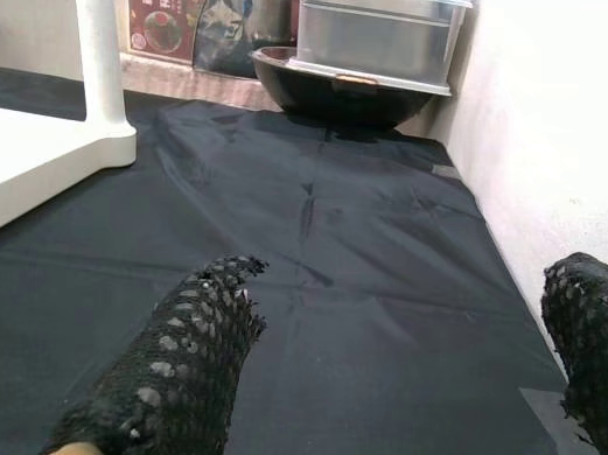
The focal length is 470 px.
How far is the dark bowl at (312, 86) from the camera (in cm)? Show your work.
Actual size: about 29.7 cm
Endpoints: (254, 67), (407, 119)
Size in pixels = sqrt((407 - 254)^2 + (119 - 67)^2) = 162 px
Depth = focal length * actual size / size in pixels = 470 * 29.7 / 162 = 86.2 cm
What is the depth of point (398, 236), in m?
0.467
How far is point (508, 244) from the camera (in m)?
0.471
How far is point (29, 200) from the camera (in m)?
0.394
